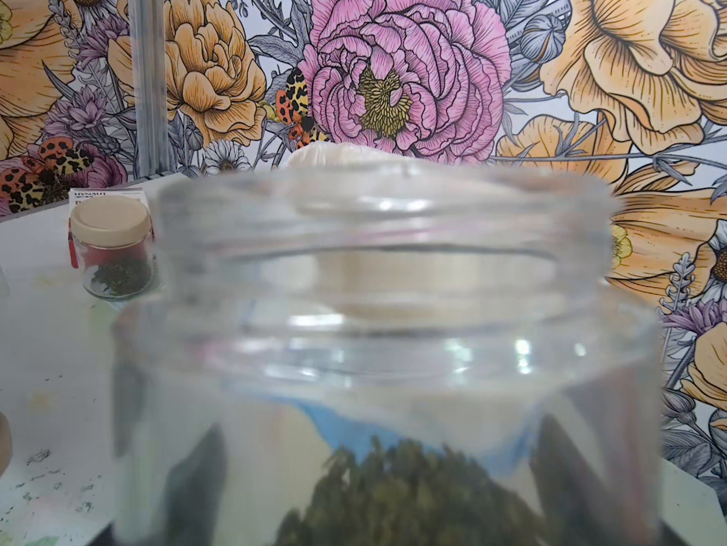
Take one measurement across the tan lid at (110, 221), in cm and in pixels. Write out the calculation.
True span ≈ 6.5 cm
Edge pixels: (110, 195), (110, 247)
Span in the image = 247 - 195 = 52 px
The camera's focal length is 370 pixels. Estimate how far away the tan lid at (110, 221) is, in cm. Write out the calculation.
Depth = focal length * true span / span in the image = 370 * 6.5 / 52 = 46.2 cm
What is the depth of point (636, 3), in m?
0.407
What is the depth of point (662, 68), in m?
0.419
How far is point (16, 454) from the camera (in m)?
0.329
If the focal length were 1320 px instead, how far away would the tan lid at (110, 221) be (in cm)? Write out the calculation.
Depth = focal length * true span / span in the image = 1320 * 6.5 / 52 = 165.0 cm
